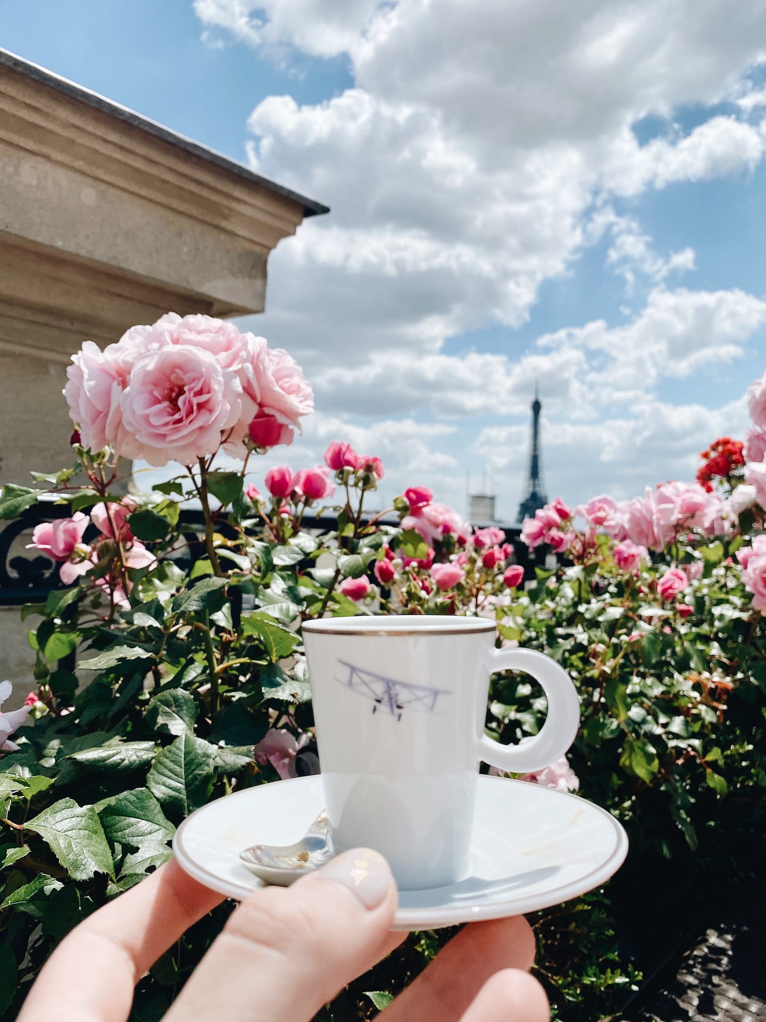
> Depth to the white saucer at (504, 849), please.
31.0 cm
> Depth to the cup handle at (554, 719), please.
31.6 cm
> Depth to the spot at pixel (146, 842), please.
32.9 cm
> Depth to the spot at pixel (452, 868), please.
30.0 cm
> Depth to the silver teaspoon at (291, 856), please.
29.0 cm
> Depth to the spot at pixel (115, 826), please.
33.2 cm
